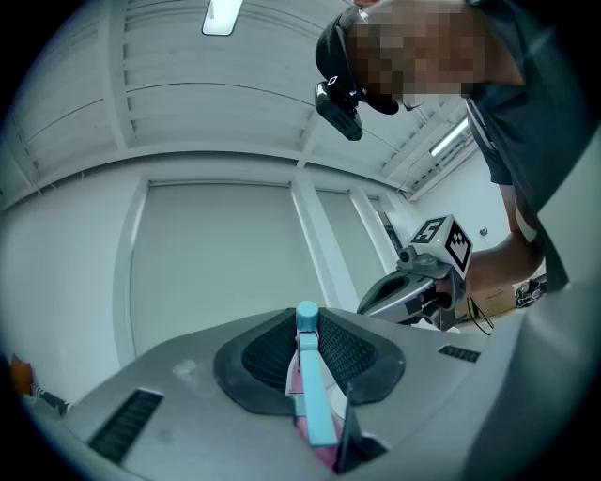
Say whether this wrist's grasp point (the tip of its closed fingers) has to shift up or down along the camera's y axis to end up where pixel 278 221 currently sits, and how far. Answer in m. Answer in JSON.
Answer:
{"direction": "up", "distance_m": 0.243}

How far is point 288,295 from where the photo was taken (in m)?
1.10

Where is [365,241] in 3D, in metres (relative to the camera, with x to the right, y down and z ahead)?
(0.845, 0.021, 1.797)

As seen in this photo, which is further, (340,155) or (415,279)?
(340,155)

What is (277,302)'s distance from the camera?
1042 mm

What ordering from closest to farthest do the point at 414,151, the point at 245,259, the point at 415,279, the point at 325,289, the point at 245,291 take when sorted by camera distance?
the point at 415,279, the point at 245,291, the point at 245,259, the point at 325,289, the point at 414,151

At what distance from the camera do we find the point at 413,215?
2.69 m

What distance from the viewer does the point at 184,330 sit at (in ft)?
2.26

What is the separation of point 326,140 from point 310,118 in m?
0.38

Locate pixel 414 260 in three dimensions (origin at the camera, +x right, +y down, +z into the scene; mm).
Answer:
(163, 30, 173)

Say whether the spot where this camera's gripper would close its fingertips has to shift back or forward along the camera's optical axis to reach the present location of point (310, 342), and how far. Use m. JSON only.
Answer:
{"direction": "back", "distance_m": 0.024}

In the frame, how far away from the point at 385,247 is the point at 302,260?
1171 millimetres

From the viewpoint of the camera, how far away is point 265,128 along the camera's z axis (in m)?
1.22

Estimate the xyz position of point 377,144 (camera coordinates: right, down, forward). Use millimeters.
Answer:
(1135, -1463, 1768)

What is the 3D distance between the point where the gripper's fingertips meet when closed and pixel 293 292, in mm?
1087

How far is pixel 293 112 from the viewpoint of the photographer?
3.818 ft

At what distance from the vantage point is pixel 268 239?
125.4cm

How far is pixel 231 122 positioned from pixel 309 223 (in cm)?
127.3

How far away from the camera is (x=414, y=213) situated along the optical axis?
280.6 cm

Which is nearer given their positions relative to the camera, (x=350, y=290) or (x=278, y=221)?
(x=350, y=290)

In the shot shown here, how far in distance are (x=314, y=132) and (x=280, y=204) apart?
85.0 cm

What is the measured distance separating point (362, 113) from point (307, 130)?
2.424 ft

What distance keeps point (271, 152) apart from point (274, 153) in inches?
1.36

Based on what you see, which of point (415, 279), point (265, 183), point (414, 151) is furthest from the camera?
point (414, 151)

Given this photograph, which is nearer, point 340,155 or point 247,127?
point 247,127

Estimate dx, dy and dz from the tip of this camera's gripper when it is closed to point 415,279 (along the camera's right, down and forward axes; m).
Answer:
(0.140, -0.002, 0.044)

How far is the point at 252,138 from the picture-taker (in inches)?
49.46
